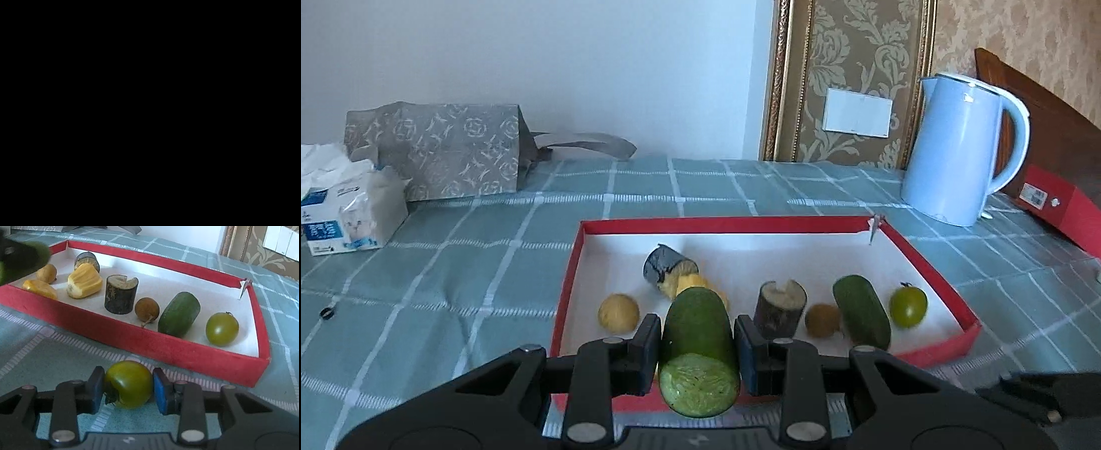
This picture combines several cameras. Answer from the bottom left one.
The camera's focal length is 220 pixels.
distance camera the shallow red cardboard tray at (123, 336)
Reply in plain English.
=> The shallow red cardboard tray at (123, 336) appears at a camera distance of 188 mm.
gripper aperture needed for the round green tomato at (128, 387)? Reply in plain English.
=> The width across the round green tomato at (128, 387) works out to 24 mm.
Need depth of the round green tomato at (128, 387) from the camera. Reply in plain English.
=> The round green tomato at (128, 387) has a depth from the camera of 124 mm.
